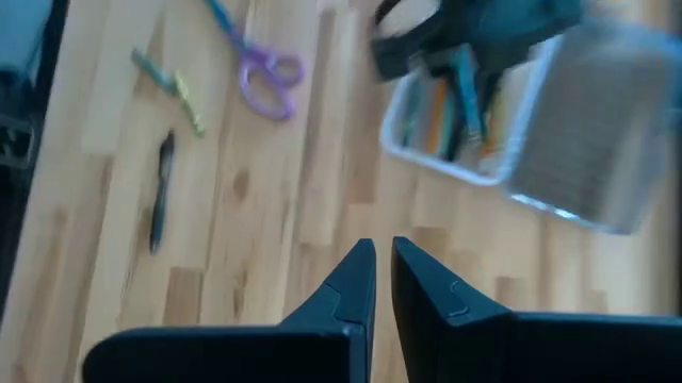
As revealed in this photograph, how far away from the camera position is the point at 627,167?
369 millimetres

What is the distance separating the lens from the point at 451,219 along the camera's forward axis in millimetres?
375

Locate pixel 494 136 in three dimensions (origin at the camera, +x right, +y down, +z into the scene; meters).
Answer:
(0.165, -0.062, 0.382)

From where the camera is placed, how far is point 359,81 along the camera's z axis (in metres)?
0.40

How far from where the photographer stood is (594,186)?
370mm

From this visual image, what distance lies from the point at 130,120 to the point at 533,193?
1.533ft

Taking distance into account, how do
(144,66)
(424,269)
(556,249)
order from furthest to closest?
(144,66) > (556,249) > (424,269)

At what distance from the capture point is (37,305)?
1.255 feet

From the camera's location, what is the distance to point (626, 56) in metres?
0.39

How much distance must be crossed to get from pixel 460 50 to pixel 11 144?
49.0 centimetres

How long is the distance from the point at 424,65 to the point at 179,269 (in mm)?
332

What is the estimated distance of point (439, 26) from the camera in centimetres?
28.0

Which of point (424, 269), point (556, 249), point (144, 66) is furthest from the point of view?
point (144, 66)

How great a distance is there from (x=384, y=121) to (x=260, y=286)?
9.04 inches

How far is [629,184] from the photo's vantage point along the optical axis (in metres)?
0.37

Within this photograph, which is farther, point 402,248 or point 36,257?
point 36,257

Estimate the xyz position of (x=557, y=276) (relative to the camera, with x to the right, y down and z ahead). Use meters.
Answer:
(0.225, 0.089, 0.363)

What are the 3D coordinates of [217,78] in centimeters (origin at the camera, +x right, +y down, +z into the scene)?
(-15.2, -13.5, 40.5)

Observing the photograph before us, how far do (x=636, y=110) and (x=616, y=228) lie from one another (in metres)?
0.13

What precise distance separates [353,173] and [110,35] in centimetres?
34.4

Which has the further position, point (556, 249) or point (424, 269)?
point (556, 249)

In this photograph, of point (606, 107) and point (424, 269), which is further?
point (606, 107)

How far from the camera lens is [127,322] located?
1.237 feet
